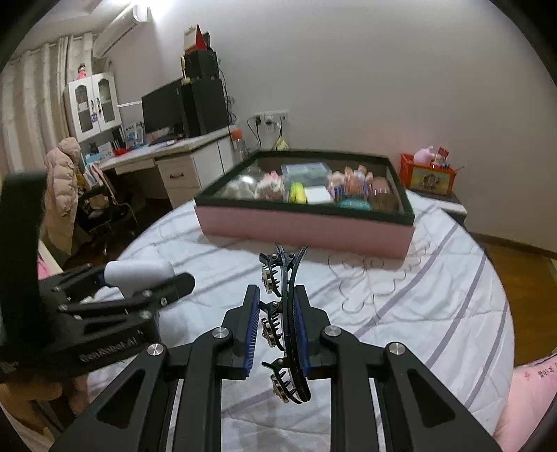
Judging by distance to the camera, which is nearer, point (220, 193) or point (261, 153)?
point (220, 193)

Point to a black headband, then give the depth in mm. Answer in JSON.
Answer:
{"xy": [291, 313], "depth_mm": 103}

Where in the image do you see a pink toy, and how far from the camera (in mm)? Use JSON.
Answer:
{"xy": [425, 155], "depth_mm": 904}

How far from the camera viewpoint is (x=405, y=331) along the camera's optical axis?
0.481ft

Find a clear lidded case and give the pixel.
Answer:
(306, 170)

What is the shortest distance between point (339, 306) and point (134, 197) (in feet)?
7.994

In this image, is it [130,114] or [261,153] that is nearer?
[261,153]

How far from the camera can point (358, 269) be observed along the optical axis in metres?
0.215

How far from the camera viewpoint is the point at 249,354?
7.1cm

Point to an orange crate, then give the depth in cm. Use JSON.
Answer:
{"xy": [426, 177], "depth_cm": 92.8}

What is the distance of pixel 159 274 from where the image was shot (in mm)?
135

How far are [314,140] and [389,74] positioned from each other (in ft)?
2.191

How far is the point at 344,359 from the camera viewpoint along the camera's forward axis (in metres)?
0.060

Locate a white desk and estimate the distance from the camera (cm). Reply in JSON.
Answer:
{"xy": [174, 156], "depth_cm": 102.8}

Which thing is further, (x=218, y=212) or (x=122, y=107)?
(x=122, y=107)

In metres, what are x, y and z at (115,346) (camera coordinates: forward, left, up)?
(0.072, 0.077, -0.052)

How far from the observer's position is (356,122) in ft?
3.576

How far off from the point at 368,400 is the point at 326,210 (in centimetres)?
19.5

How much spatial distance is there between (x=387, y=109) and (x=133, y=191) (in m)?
2.456

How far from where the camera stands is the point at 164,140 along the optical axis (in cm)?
132.3

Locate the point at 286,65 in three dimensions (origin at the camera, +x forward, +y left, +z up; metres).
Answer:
(0.995, -0.075, 1.055)

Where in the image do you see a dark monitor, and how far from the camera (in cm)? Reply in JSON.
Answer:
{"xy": [162, 111], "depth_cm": 125.9}

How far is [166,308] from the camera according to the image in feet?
0.642
